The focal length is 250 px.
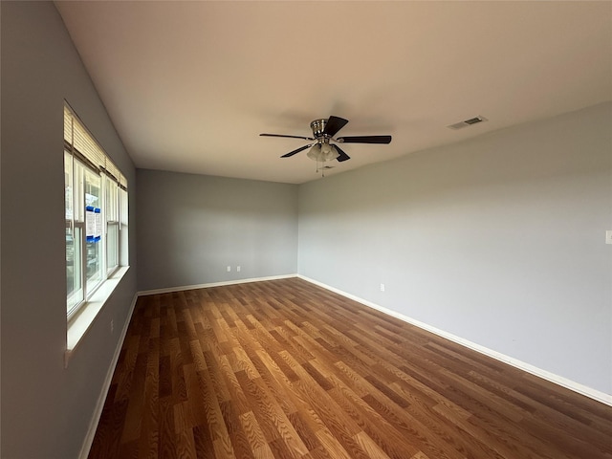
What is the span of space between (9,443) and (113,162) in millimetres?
2448

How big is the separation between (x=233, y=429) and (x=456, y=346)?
102 inches

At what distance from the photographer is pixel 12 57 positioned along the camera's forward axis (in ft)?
2.79

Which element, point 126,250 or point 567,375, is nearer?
point 567,375

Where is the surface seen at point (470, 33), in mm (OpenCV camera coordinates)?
(881, -1044, 1312)

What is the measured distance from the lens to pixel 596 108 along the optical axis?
2.06m

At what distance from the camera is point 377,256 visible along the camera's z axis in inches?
163

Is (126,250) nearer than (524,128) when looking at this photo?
No

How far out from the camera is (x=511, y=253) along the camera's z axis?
2.58 metres

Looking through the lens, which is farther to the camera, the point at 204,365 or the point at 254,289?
the point at 254,289

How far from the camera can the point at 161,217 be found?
4785 mm

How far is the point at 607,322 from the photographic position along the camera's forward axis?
80.1 inches

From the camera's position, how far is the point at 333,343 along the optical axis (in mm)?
2889

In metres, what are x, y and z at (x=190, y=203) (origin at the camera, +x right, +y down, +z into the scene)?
(-2.36, -0.54, 5.04)

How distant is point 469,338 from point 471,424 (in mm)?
1356

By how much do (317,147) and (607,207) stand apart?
8.19ft

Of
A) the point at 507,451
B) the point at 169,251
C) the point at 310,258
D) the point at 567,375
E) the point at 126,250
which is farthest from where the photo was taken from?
the point at 310,258

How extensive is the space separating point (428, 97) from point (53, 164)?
2.43m

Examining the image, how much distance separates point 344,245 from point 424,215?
1.75 meters

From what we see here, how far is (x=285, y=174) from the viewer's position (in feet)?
16.6

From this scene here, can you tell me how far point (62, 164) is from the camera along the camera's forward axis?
1241 mm

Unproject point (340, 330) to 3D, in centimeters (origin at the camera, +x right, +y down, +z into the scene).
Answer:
(46, 134, 326)

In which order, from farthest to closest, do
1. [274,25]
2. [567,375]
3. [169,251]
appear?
1. [169,251]
2. [567,375]
3. [274,25]
